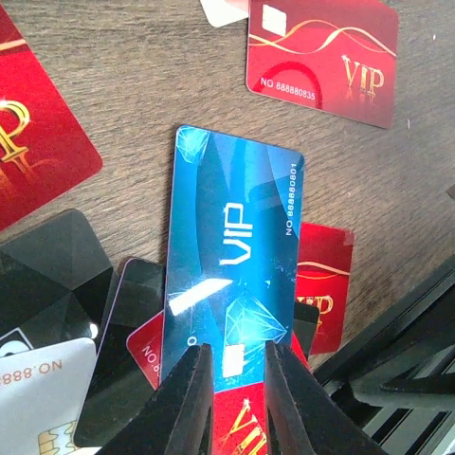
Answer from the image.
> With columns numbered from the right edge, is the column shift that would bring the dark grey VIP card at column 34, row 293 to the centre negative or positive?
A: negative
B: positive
A
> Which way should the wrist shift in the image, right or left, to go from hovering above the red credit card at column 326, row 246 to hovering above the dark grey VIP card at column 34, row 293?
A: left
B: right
A
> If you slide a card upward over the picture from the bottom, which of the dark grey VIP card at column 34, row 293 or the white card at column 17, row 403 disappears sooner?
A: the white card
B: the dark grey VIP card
A
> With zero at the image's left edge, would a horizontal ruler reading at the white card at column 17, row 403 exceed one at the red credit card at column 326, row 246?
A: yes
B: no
B
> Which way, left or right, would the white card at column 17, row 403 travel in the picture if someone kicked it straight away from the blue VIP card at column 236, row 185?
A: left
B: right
A
